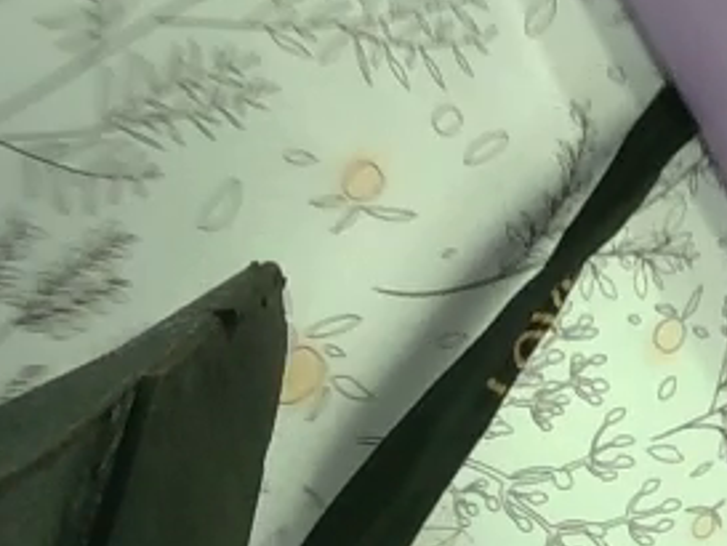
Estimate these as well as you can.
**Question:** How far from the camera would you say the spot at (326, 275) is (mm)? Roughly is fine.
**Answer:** 221 millimetres

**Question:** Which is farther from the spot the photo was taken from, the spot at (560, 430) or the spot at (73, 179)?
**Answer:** The spot at (560, 430)

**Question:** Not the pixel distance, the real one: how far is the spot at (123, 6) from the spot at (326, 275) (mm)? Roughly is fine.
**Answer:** 66 millimetres

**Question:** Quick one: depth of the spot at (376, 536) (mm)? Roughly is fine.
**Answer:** 232 millimetres

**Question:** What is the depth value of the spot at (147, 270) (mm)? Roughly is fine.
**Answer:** 209 millimetres

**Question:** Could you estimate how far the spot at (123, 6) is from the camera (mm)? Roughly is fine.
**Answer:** 196 millimetres

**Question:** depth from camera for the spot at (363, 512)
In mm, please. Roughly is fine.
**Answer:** 231 millimetres

